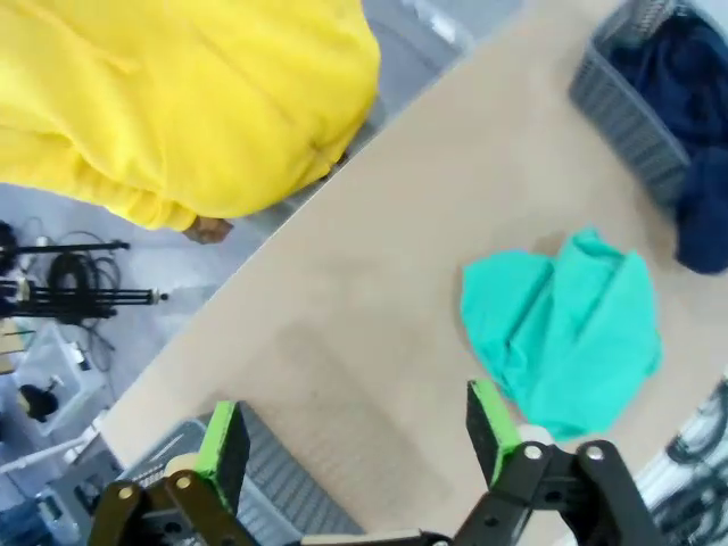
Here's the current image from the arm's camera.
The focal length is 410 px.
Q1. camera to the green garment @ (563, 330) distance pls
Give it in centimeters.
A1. I'd estimate 36.3 cm.

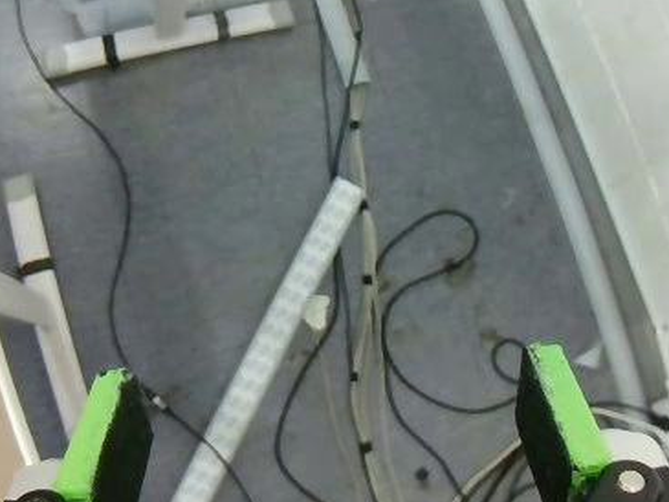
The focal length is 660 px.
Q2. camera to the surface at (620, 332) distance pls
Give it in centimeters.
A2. I'd estimate 131.2 cm.

